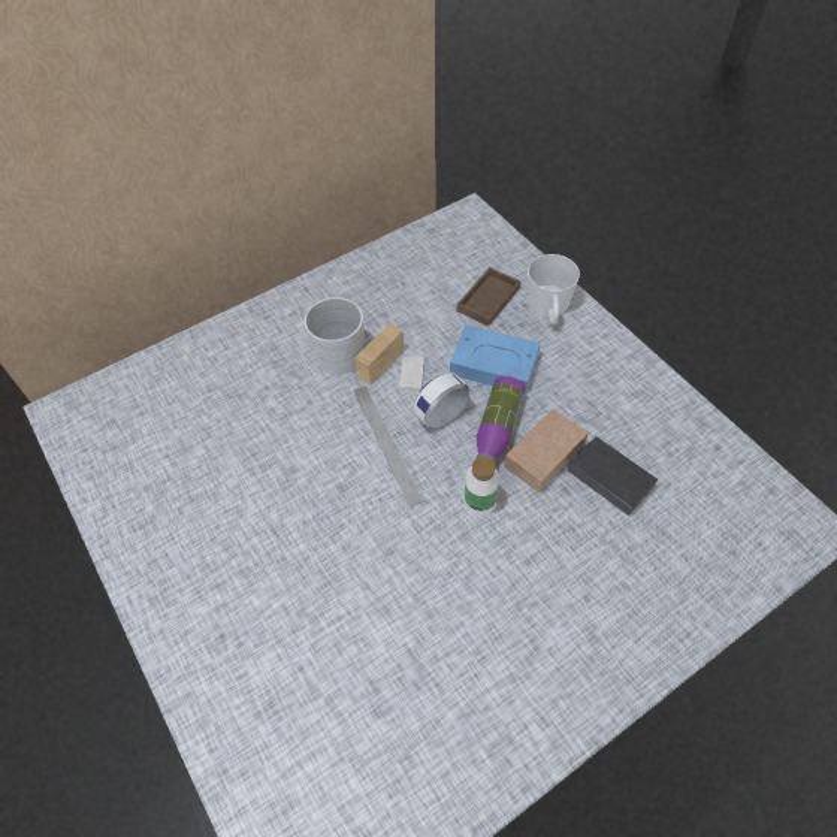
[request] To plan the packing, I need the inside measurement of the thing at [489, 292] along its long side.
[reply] ~3.8 inches
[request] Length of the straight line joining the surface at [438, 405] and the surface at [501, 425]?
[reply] ~3.7 inches
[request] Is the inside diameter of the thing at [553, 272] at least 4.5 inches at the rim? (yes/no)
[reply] No
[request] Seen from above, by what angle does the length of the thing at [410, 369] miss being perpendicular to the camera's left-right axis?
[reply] ~6°
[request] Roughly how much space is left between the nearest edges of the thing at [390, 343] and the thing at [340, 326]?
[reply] ~0.3 inches
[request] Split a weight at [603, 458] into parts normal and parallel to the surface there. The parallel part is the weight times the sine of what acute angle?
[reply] ~0°
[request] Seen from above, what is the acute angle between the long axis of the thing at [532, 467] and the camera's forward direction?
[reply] ~45°
